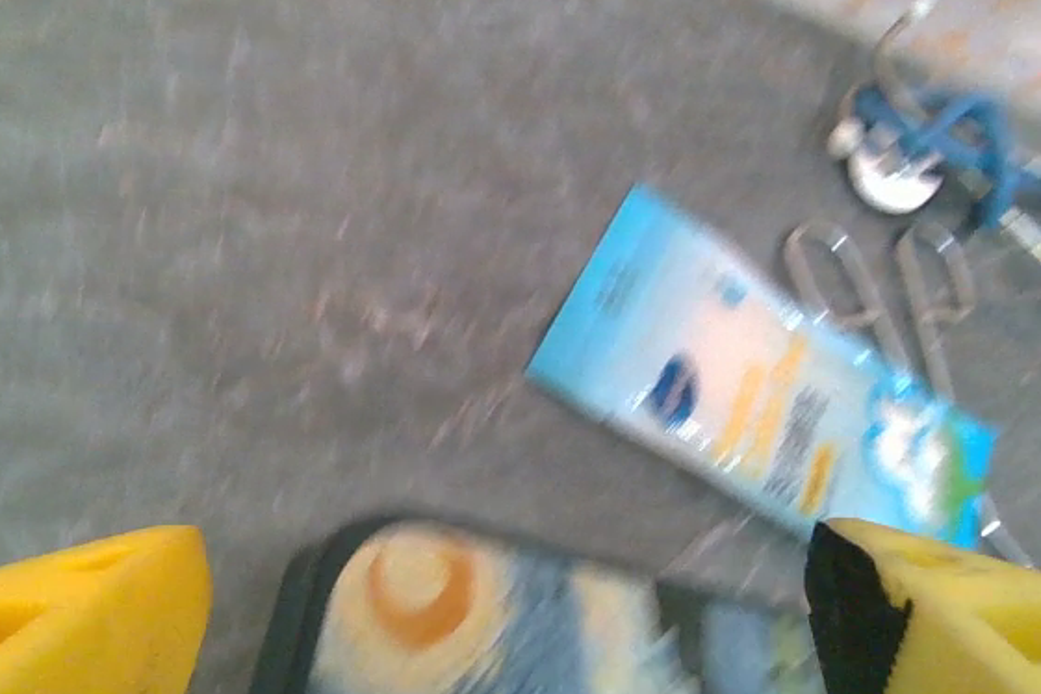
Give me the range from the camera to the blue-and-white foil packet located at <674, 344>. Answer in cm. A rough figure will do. roughly 25 centimeters
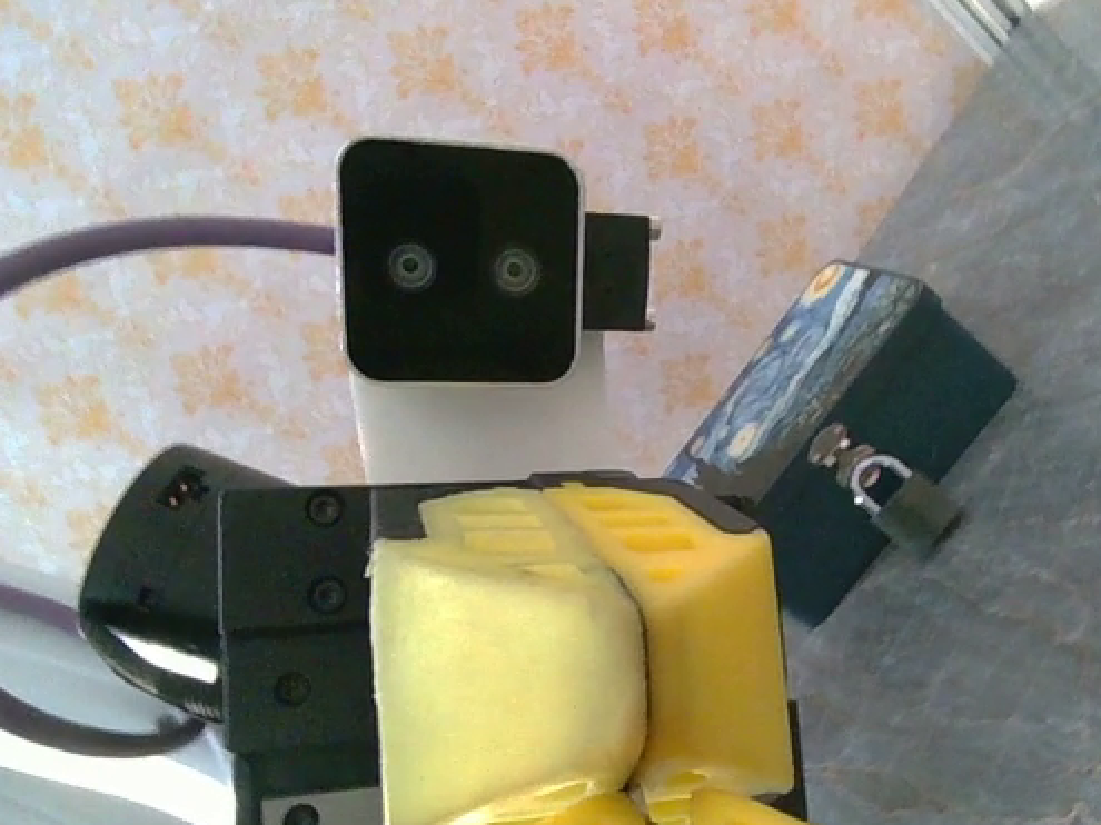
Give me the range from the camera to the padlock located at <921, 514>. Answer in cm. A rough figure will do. roughly 40 centimeters
